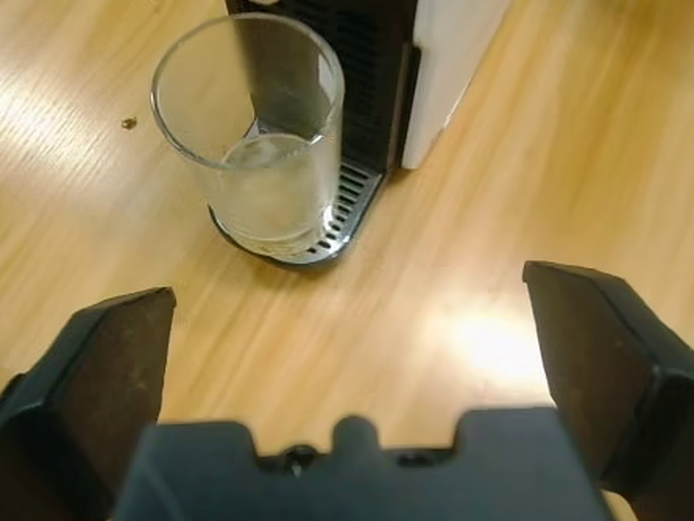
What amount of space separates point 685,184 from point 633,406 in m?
0.289

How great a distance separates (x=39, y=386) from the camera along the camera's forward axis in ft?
0.242

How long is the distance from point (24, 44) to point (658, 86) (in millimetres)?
440

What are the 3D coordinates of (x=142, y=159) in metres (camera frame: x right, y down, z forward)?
(-0.129, -0.063, 0.302)

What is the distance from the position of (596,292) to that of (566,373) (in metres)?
0.020

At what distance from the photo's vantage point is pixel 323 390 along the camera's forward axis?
0.243 m

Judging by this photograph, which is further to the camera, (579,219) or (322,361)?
(579,219)

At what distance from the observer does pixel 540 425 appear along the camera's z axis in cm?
5.5

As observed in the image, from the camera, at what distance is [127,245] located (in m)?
0.277

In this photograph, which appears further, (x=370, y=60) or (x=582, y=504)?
(x=370, y=60)

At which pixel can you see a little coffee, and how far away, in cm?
(276, 177), 18.9 cm

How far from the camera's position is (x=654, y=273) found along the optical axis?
0.276 m

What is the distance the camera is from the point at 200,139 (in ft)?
0.746

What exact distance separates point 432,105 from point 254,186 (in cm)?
11.5

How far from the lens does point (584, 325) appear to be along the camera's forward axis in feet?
0.311

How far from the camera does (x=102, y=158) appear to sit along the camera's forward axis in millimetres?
302

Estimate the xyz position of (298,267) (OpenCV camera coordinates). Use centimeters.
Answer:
(-2.6, 0.4, 25.1)
